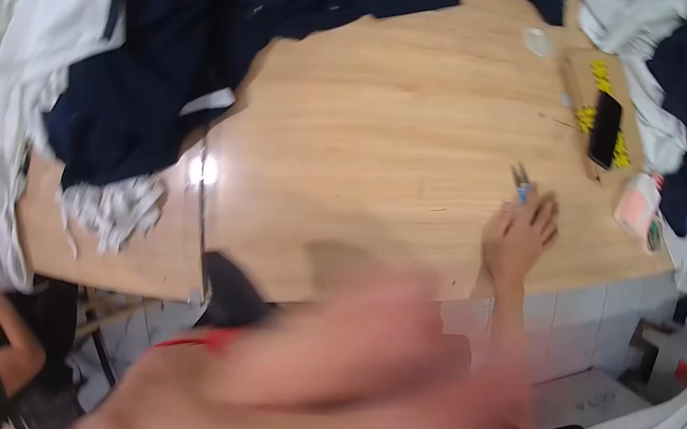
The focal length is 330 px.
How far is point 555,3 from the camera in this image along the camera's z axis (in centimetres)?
48.0

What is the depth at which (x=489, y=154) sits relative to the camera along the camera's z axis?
0.53m

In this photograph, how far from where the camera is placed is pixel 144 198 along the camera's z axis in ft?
1.60

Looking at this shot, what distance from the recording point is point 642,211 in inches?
19.51

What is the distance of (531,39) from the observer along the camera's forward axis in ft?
1.68

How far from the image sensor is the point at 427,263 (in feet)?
1.71

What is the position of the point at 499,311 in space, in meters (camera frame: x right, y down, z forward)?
(0.257, 0.165, 0.497)

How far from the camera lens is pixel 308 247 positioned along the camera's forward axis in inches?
20.25

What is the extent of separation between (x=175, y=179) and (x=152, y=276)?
17.8 centimetres

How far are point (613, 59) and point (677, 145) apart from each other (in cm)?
25.1

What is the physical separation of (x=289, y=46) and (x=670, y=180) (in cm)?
88.1

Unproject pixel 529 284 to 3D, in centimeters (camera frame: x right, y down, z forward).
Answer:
(35.6, 14.0, 56.3)

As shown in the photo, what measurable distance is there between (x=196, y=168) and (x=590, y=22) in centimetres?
86.0

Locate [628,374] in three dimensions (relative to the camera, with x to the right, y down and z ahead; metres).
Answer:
(1.831, 1.111, 1.390)

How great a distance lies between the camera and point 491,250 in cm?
52.8

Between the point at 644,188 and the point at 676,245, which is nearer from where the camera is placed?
the point at 644,188

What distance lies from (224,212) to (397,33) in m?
0.41

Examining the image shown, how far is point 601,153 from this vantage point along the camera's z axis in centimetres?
49.8

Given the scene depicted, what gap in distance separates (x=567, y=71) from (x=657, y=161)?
12.73 inches
